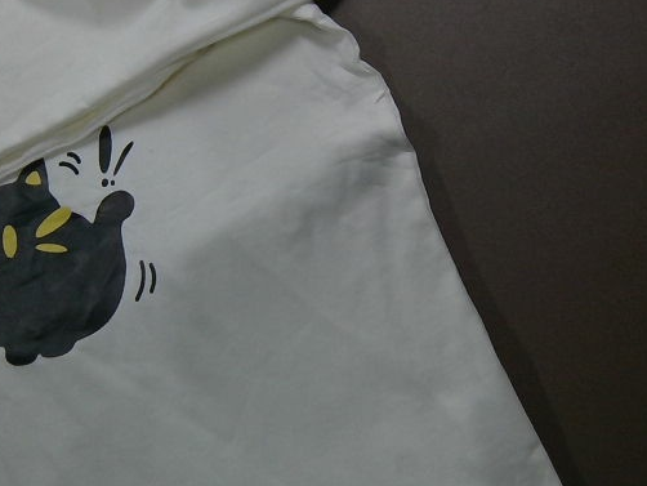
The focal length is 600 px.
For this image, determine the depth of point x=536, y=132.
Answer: 272mm.
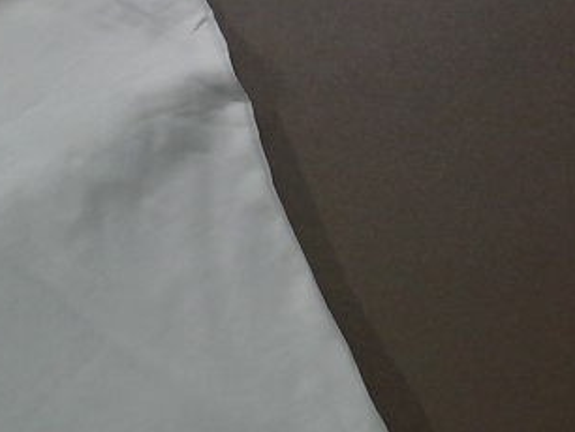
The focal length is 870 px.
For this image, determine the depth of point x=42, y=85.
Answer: 305mm.
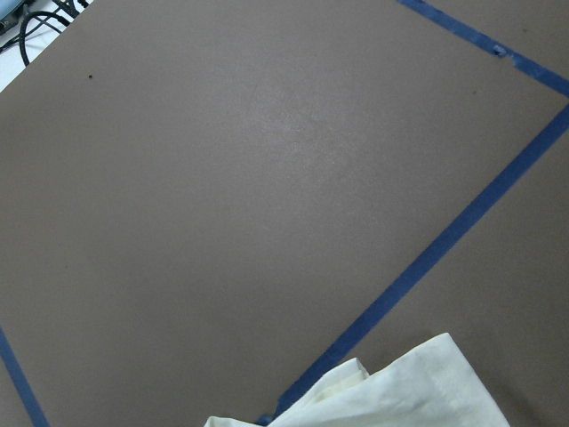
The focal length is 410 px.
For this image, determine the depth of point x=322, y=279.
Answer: 259mm.
